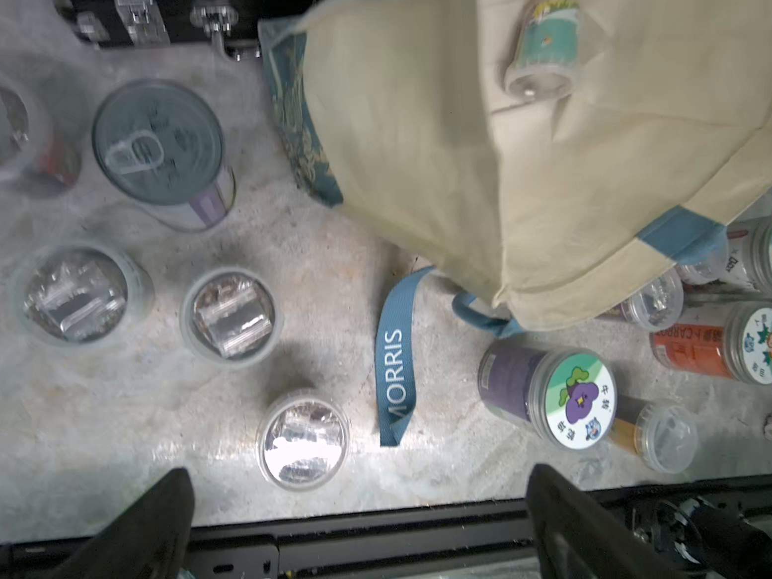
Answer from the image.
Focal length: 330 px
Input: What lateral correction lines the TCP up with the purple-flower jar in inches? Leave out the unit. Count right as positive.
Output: 7
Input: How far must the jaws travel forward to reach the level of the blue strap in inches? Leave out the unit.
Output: 8
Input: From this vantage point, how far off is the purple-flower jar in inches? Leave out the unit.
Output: 11
